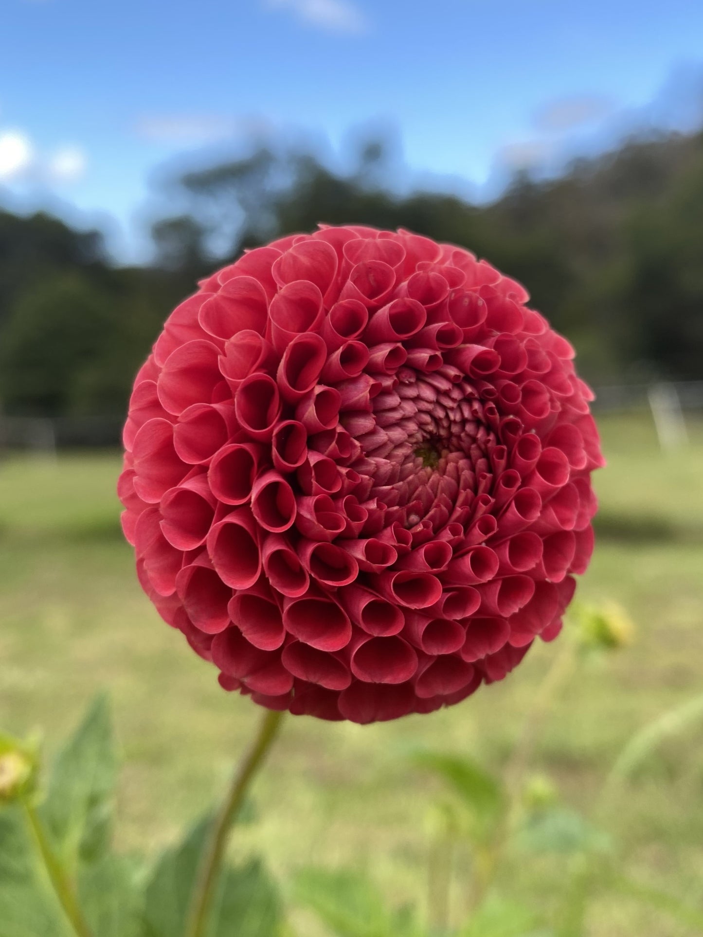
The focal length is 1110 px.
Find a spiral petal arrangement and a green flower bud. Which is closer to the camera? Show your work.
Spiral petal arrangement: at (359, 473), depth ≈ 21.4 cm
Green flower bud: at (604, 626), depth ≈ 36.0 cm
Compare the depths: 21.4 < 36.0
Closer to the camera: spiral petal arrangement
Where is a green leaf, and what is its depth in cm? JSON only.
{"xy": [83, 791], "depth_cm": 27.4}
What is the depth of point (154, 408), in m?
0.22
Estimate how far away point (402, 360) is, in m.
0.22
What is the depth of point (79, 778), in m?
0.28
